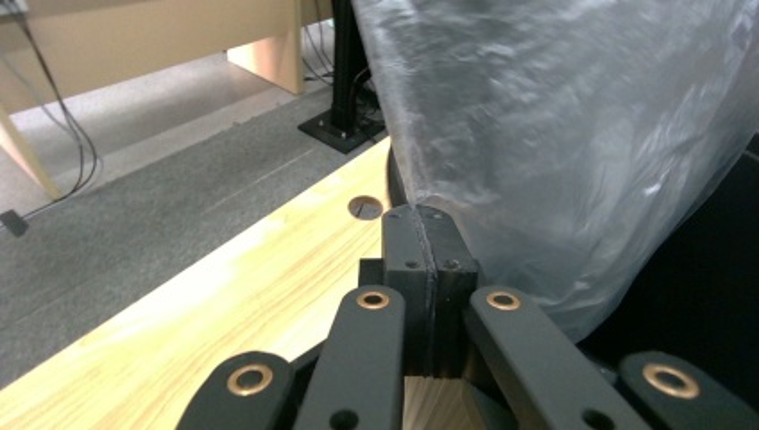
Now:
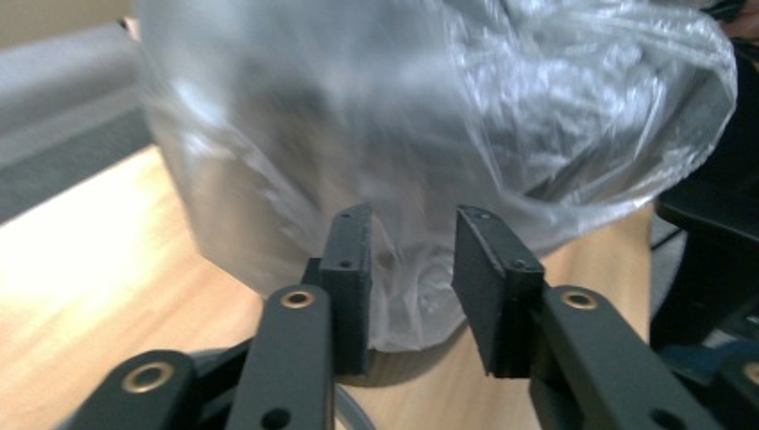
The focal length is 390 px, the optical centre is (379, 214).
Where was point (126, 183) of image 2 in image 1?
[254, 251]
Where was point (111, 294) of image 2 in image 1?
hidden
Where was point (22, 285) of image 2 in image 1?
[172, 355]
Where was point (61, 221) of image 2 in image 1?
[201, 288]
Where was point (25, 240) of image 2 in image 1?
[173, 307]
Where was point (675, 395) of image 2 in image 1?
on the gripper
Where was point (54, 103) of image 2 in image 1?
[162, 120]
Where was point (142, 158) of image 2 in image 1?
[267, 224]
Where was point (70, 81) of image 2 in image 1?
[176, 101]
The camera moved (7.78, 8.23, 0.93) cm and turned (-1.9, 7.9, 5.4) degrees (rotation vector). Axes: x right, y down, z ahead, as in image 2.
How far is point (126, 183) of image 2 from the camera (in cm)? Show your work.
Same point in image 1: (254, 251)
Lens distortion: small
Without the rotation = (254, 251) rotated by (1.9, -7.9, -5.4) degrees = (196, 254)
Disparity in y = 254 - 183 = 71 px
Pixels from centre = 254 - 214 = 40 px
Depth = (focal length * move down - pixels from centre * move ahead) / disparity = (390 * 8.23 - 40 * 0.93) / 71 = (3209.7 - 37.2) / 71 = 3172.5 / 71 = 44.7 cm
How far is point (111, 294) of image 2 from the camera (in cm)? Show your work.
Same point in image 1: hidden, so can't triangulate
Depth by eye: about 34.4 cm
